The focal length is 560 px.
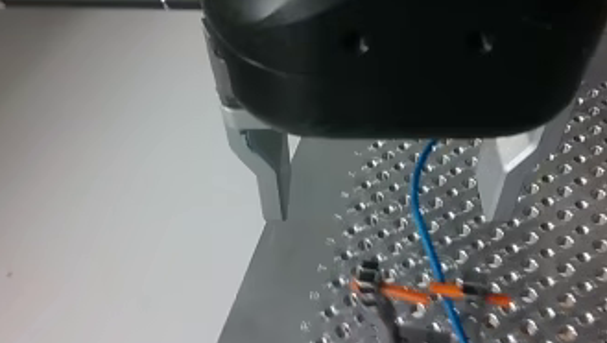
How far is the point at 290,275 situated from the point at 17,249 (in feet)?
4.045

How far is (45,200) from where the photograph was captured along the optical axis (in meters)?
1.487

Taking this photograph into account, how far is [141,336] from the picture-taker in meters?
1.165

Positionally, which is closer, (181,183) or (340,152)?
(340,152)

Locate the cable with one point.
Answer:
(427, 235)

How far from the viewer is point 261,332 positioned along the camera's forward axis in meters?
0.331

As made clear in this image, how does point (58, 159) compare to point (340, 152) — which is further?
point (58, 159)

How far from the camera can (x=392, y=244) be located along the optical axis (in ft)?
1.157

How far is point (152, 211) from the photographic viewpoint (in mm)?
1396

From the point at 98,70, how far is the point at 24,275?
2.517ft

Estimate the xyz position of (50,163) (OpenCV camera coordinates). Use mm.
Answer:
(-684, -22, 1581)

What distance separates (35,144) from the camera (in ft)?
5.390

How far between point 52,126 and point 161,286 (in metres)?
0.723

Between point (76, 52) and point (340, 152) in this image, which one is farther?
point (76, 52)

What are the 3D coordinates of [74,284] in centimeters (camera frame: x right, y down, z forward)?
(-50.6, 25.2, 128.9)

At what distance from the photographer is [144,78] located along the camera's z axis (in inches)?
69.82

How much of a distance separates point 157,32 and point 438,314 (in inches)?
70.90

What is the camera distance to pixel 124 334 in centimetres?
117.7
